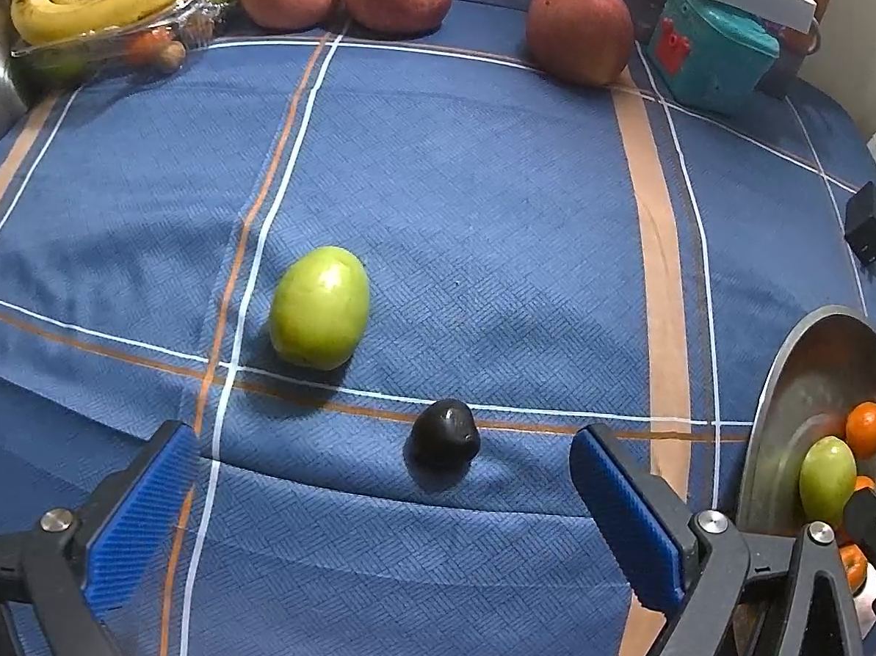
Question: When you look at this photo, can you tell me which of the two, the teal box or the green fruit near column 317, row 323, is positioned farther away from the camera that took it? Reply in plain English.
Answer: Looks like the teal box.

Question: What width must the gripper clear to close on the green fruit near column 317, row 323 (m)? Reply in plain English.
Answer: I'd say 0.037 m.

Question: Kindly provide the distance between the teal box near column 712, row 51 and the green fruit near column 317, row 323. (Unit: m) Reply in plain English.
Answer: About 0.313 m apart.

